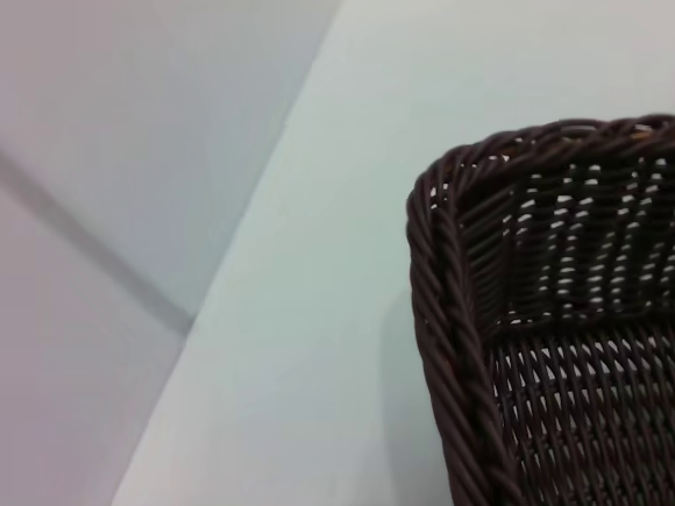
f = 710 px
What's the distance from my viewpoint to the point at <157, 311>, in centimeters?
Its depth is about 39.9 cm.

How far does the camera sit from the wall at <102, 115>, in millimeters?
Its depth is about 335 mm.

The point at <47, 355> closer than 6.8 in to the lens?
no

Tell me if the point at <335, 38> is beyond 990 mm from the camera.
no

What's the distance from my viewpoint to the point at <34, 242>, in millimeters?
The point at <34, 242> sits about 313 mm away.

